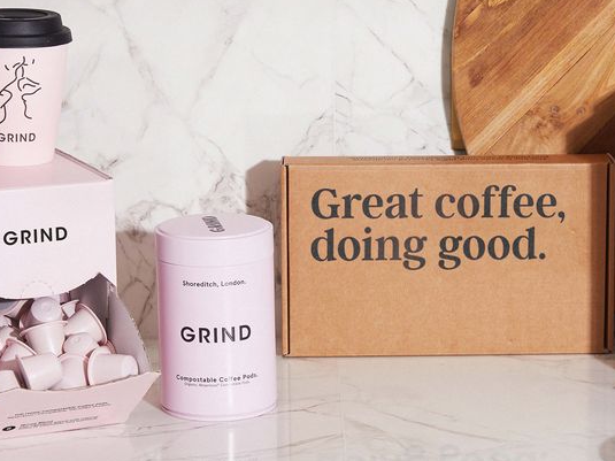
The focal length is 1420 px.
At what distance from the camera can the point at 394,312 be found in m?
1.27

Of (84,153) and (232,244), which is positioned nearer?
(232,244)

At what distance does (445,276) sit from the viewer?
4.15ft

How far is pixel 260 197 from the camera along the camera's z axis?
133 centimetres

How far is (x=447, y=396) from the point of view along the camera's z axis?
3.88 ft

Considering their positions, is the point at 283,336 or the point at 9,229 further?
the point at 283,336

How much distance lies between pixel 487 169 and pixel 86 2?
0.39 metres

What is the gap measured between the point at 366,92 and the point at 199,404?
34 cm

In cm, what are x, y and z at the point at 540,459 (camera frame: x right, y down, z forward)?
(17, 17, 105)

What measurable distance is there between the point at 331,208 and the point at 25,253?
0.29m

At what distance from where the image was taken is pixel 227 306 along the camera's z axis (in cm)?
112

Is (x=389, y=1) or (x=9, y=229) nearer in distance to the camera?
(x=9, y=229)

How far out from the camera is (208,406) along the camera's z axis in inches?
45.1

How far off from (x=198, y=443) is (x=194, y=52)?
1.25 feet

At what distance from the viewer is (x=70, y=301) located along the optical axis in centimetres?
115

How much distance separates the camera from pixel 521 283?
126cm

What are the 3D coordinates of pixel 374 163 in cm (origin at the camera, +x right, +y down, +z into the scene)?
(6, -6, 127)

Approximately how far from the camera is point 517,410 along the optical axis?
1145 mm

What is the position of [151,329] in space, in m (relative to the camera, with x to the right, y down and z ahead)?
(-0.15, 0.09, 1.37)

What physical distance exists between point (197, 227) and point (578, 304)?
36 cm
